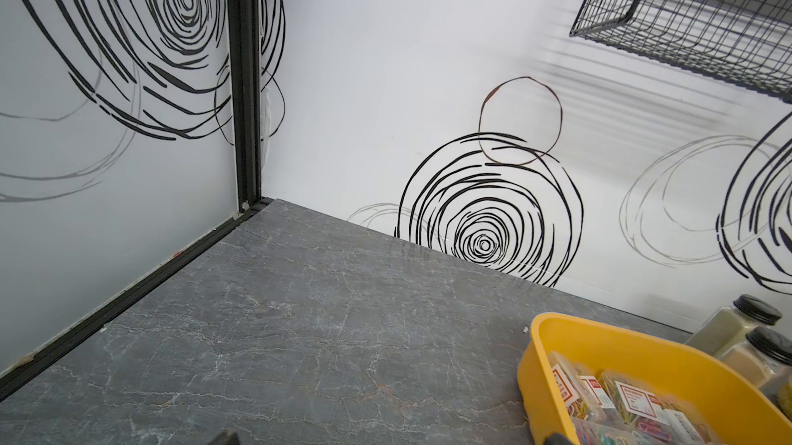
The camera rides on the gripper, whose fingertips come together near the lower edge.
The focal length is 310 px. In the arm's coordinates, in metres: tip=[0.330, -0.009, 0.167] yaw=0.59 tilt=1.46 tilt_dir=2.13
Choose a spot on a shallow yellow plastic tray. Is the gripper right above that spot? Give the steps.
Shallow yellow plastic tray: at (678, 370)
Going straight down, the gripper lands: below the picture
Error right in the picture ≈ 0.365 m
Error up in the picture ≈ 0.182 m
Picture right, in the arm's axes = (cos(yaw), sin(yaw)) = (cos(0.59), sin(0.59)) = (0.831, 0.556)
Picture up, in the arm's axes = (-sin(yaw), cos(yaw)) = (-0.556, 0.831)
Move = error right × picture right + error up × picture up = 0.365 × (0.831, 0.556) + 0.182 × (-0.556, 0.831) = (0.202, 0.354) m
Target = tip + move = (0.330, -0.009) + (0.202, 0.354) = (0.532, 0.345) m
Length of the move = √(0.202² + 0.354²) = 0.408 m
Lined up (within 0.02 m)? 0.408 ≥ 0.02, so no
